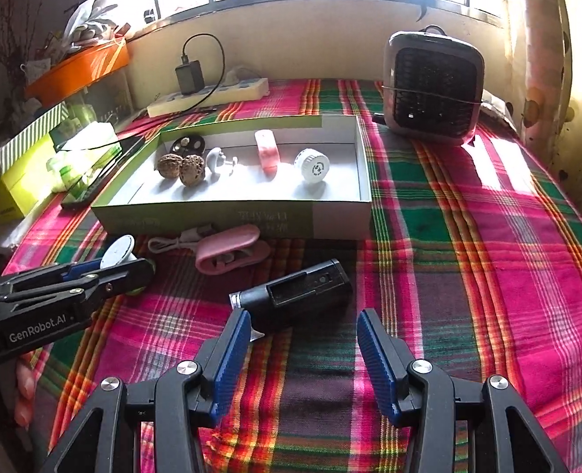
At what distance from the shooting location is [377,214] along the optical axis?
207mm

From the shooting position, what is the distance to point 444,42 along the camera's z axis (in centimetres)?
19.8

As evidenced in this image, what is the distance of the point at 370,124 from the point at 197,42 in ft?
1.50

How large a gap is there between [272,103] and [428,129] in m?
0.26

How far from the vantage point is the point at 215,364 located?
0.08m

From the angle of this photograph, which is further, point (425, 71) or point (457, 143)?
point (457, 143)

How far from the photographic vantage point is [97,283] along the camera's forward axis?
12.6 cm

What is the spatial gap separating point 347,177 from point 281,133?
9.8cm

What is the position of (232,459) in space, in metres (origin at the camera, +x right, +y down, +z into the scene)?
(-0.031, 0.110, 0.098)

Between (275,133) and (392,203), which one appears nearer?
(392,203)

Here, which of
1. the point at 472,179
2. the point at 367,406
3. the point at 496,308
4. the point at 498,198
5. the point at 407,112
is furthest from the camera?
the point at 407,112

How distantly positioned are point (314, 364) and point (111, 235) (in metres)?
0.22

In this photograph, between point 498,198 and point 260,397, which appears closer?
point 260,397

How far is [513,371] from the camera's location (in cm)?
10.5

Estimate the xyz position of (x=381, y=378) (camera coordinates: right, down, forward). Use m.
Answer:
(0.030, 0.047, 0.077)

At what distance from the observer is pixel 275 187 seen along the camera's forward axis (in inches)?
9.49

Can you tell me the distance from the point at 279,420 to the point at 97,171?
450 millimetres

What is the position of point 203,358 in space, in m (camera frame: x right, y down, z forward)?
(-0.030, 0.041, 0.082)

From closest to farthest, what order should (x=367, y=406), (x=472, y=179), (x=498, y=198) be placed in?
(x=367, y=406) → (x=498, y=198) → (x=472, y=179)

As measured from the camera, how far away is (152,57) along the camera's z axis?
1.612 ft

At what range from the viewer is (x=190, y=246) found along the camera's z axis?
0.19 m

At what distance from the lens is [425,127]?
0.880ft

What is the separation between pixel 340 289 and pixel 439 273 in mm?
74
